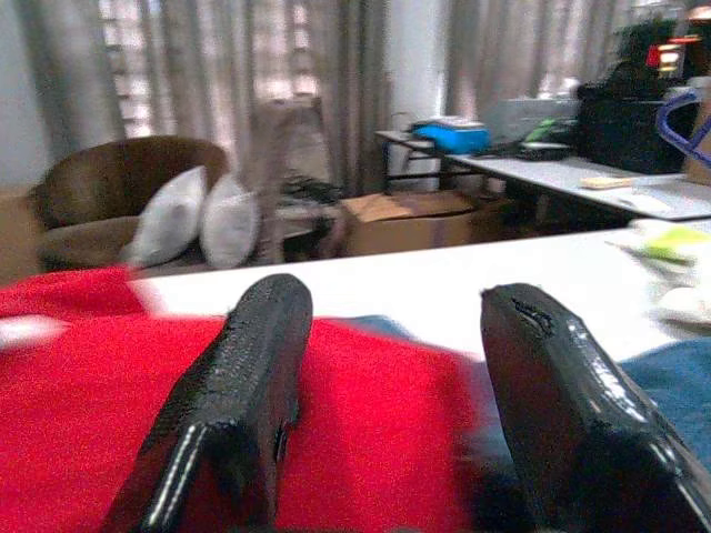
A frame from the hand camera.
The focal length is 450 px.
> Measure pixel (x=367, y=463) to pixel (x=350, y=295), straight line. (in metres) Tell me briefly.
Roughly 0.479 meters.
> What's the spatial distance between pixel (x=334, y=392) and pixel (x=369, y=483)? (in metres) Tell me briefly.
Just about 0.021 meters.
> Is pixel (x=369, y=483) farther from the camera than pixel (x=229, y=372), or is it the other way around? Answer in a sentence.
The more distant is pixel (x=369, y=483).
